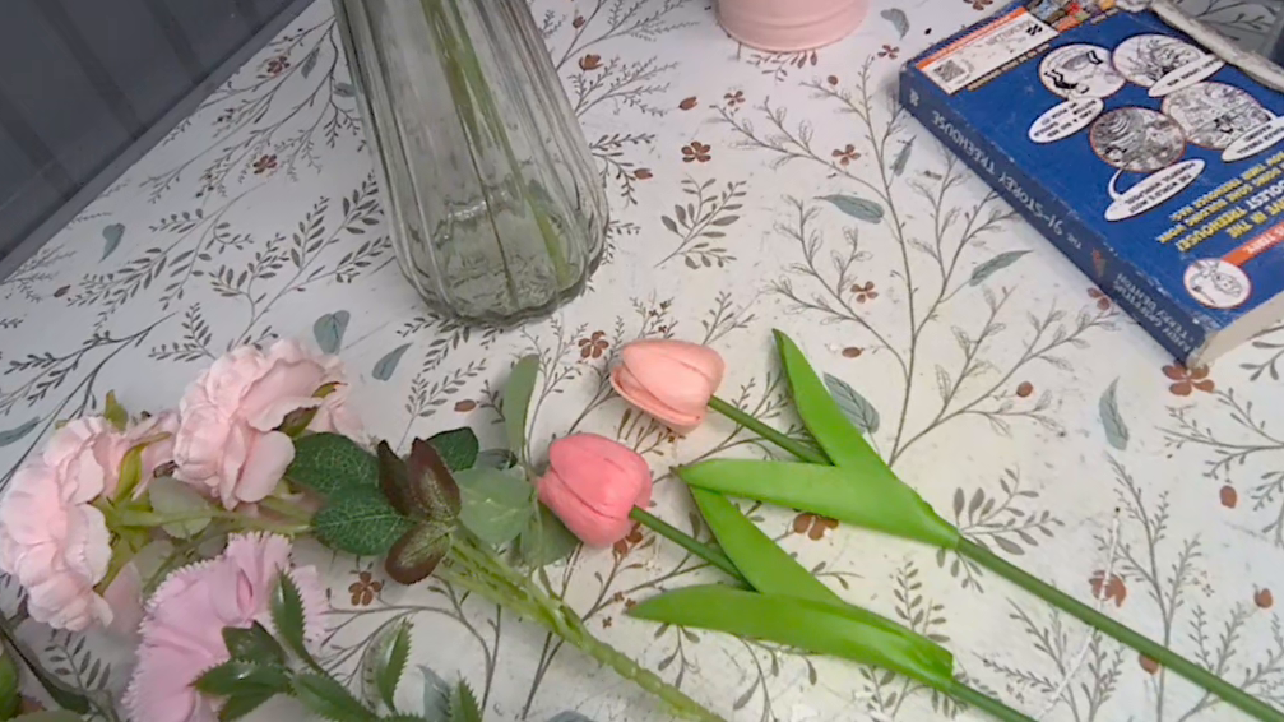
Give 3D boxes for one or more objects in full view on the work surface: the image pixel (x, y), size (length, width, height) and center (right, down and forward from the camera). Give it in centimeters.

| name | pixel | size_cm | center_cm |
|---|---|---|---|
| pink tulip | [594, 485] | [3.7, 3.2, 3.3] | [-1.7, 4.9, 33.5] |
| pink rose | [233, 439] | [6.3, 4.3, 6.1] | [-15.2, 2.8, 35.4] |
| pink tulip | [673, 382] | [4.3, 2.4, 3.5] | [1.2, 1.4, 35.4] |

